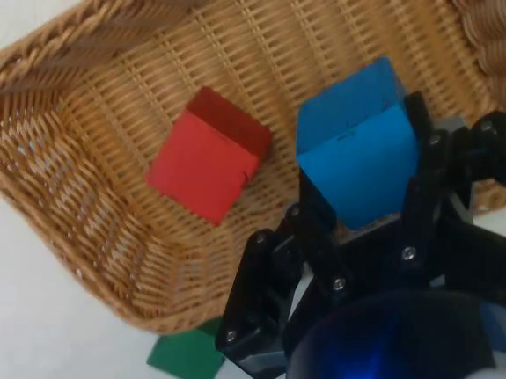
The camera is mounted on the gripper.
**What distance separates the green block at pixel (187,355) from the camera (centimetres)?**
37.6 cm

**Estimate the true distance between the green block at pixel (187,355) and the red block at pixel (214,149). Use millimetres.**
167 mm

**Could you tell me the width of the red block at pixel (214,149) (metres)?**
0.046 m

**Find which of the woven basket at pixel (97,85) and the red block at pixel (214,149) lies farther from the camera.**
the woven basket

